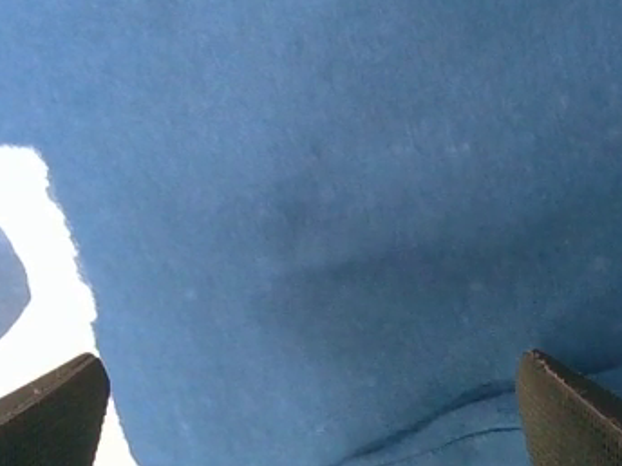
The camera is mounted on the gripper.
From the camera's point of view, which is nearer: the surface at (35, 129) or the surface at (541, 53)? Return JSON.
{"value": "surface at (541, 53)"}
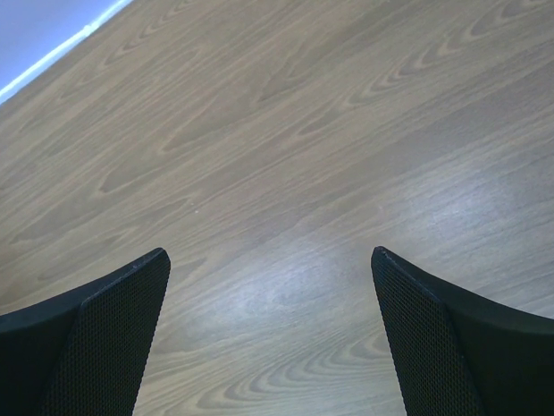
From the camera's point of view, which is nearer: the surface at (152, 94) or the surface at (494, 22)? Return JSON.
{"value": "surface at (494, 22)"}
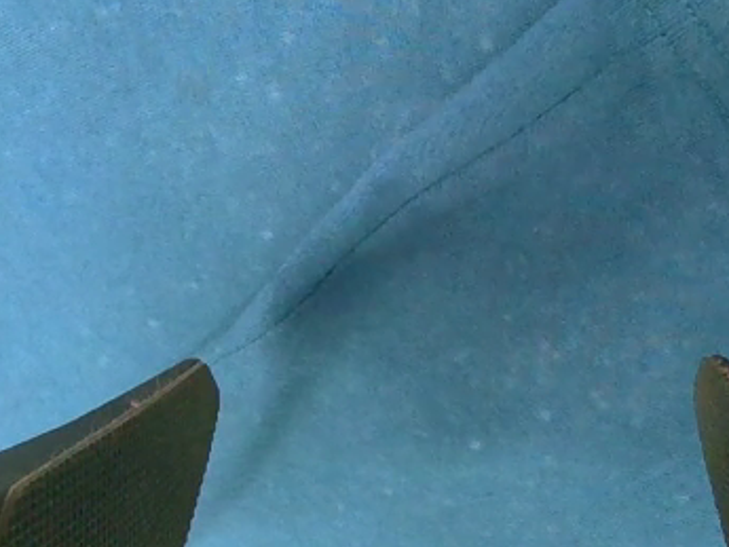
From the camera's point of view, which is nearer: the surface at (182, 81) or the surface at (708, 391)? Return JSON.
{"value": "surface at (708, 391)"}
